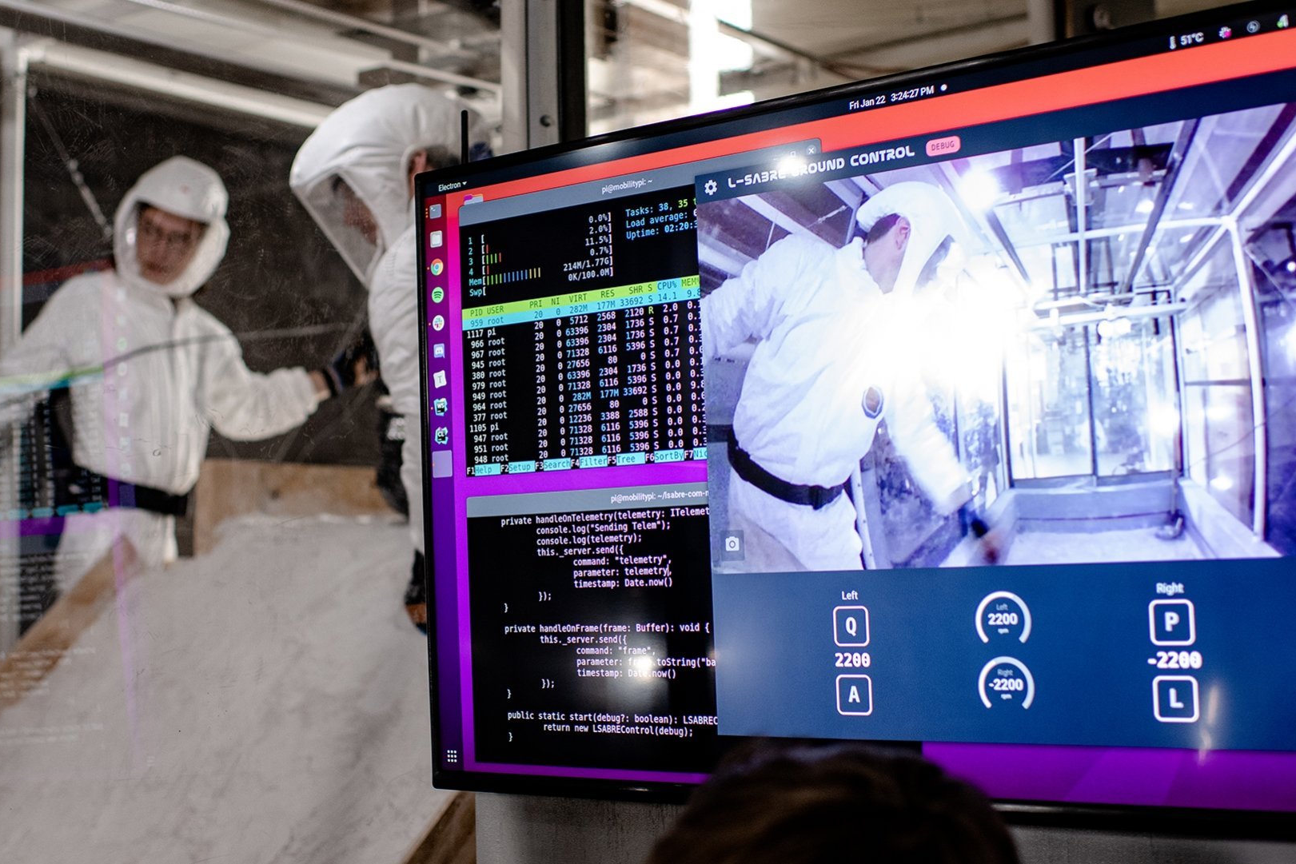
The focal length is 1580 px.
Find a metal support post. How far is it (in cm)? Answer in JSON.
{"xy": [11, 323], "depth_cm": 341.0}
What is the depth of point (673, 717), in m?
2.994
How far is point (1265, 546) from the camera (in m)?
2.553
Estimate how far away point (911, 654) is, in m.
2.801
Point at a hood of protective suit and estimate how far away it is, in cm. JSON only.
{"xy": [376, 164], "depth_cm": 359.9}
